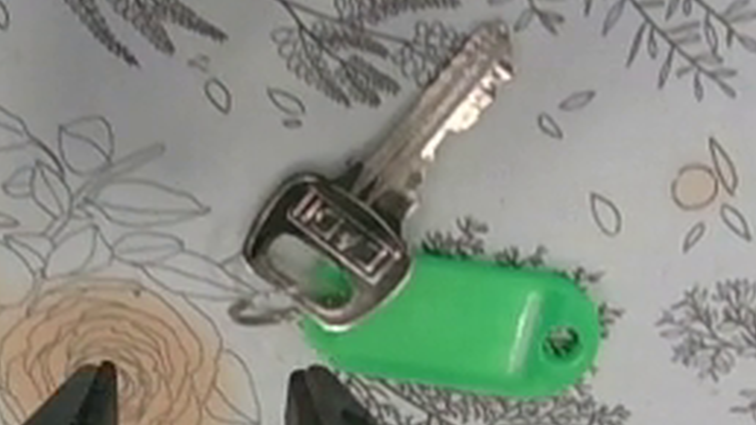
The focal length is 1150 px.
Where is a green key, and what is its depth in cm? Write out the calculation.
Position in the image: (476, 326)
Edges: (444, 388), (460, 260)
Size in the image = sqrt((460 - 444)^2 + (388 - 260)^2) = 129 px
True size ≈ 2.2 cm
Distance from the camera = focal length * true size / size in the image = 1150 * 2.2 / 129 = 19.6 cm
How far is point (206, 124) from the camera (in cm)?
17.5
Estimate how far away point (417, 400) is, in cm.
19.5
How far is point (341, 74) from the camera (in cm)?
17.1
